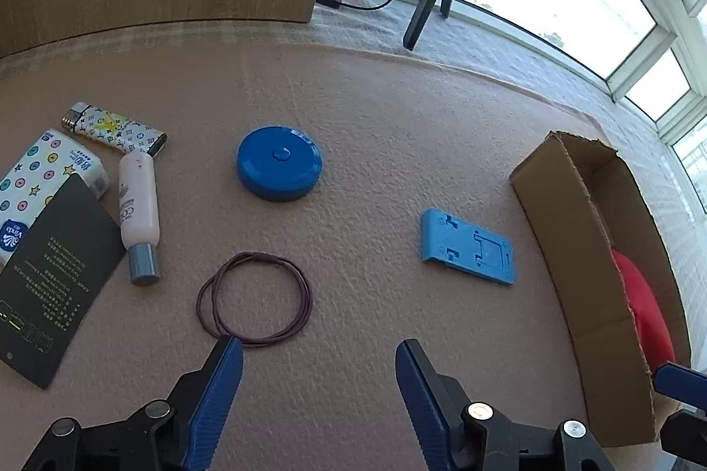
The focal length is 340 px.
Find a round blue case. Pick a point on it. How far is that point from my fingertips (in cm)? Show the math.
Where the fingertips would meet: at (318, 342), depth: about 13.1 cm
Round blue case: at (279, 163), depth: about 18.5 cm
Forward = object depth - fingertip depth = 18.5 - 13.1 = 5.4 cm
Right of the fingertips: about -2.2 cm
Down from the fingertips: about -8.5 cm
Straight-line distance = sqrt(forward^2 + right^2 + down^2) = sqrt(5.4^2 + (-2.2)^2 + (-8.5)^2) = 10.3 cm
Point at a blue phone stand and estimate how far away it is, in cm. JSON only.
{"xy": [469, 247], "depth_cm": 20.4}
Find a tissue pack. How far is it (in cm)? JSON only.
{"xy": [32, 191], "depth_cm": 12.4}
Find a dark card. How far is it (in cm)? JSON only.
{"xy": [46, 285], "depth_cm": 12.3}
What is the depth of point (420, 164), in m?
0.233
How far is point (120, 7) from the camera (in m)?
0.211
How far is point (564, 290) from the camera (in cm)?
21.3
